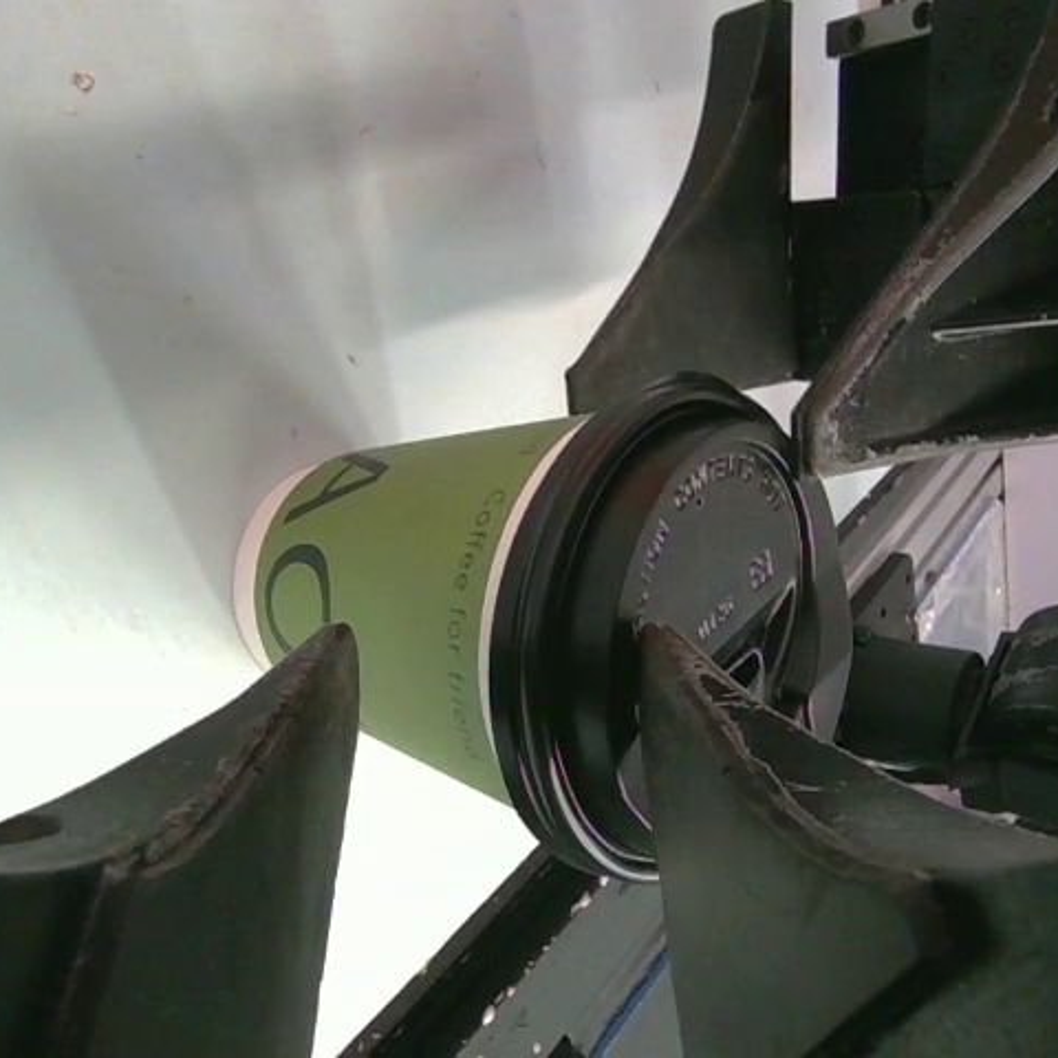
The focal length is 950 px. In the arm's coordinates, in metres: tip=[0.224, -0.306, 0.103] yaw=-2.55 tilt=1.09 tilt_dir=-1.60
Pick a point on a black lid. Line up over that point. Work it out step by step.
Black lid: at (666, 523)
Going straight down, the gripper lands at: (495, 645)
Offset right in the image ≈ 0.016 m
Offset up in the image ≈ 0.019 m
Image right, in the arm's axes = (cos(yaw), sin(yaw)) = (cos(-2.55), sin(-2.55)) = (-0.830, -0.558)
Image up, in the arm's axes = (-sin(yaw), cos(yaw)) = (0.558, -0.830)
Move = offset right · image right + offset up · image up = 0.016 · (-0.830, -0.558) + 0.019 · (0.558, -0.830) = (-0.003, -0.025) m
New position = tip + move = (0.224, -0.306) + (-0.003, -0.025) = (0.221, -0.331) m
Distance to move = √((-0.003)² + (-0.025)²) = 0.025 m
Lined up before moving (within 0.02 m)? 0.025 ≥ 0.02, so no
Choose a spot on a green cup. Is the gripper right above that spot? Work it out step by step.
Green cup: at (497, 549)
Going straight down, the gripper lands at: (495, 645)
Offset right in the image ≈ 0.001 m
Offset up in the image ≈ 0.015 m
Image right, in the arm's axes = (cos(yaw), sin(yaw)) = (cos(-2.55), sin(-2.55)) = (-0.830, -0.558)
Image up, in the arm's axes = (-sin(yaw), cos(yaw)) = (0.558, -0.830)
Move = offset right · image right + offset up · image up = 0.001 · (-0.830, -0.558) + 0.015 · (0.558, -0.830) = (0.008, -0.013) m
New position = tip + move = (0.224, -0.306) + (0.008, -0.013) = (0.232, -0.319) m
Distance to move = √(0.008² + (-0.013)²) = 0.015 m
Lined up (within 0.02 m)? 0.015 < 0.02, so yes
